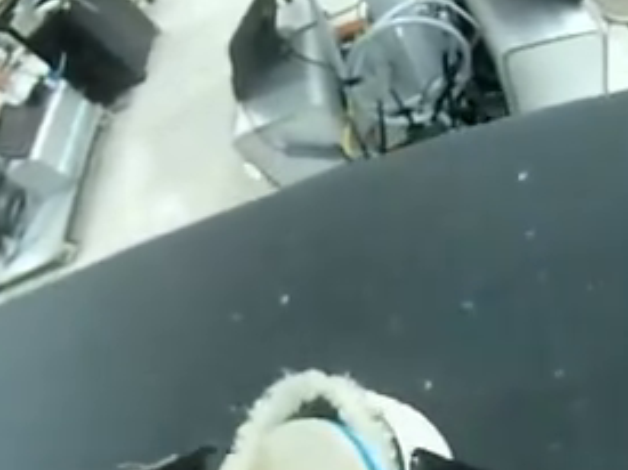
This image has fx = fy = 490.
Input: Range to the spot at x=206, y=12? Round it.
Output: 202cm
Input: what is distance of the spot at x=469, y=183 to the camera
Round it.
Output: 21cm
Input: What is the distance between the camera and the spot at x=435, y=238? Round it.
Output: 21cm
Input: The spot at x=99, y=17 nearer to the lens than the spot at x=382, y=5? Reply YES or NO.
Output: NO
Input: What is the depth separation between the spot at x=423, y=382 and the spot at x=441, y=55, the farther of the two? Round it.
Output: 76cm
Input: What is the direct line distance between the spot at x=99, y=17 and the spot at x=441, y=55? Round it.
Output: 154cm
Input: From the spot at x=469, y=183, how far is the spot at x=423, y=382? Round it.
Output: 9cm
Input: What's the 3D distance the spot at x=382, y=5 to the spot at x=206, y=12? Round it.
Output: 142cm
